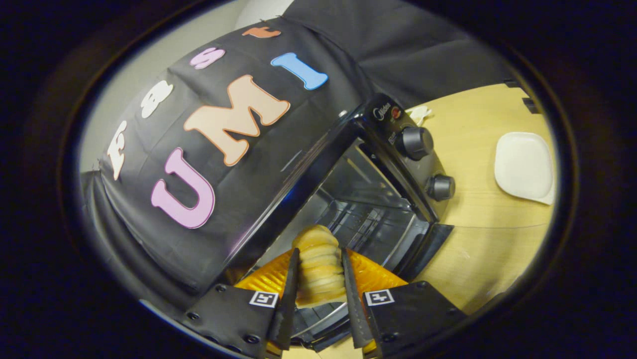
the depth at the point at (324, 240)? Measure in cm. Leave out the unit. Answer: 13.2
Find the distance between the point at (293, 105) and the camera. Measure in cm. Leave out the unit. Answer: 56.8
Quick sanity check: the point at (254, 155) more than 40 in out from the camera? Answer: no
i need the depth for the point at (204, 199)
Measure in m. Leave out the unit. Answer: 0.486
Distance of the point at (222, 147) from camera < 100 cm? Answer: yes
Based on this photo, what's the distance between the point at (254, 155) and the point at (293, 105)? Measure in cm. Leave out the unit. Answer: 27.3
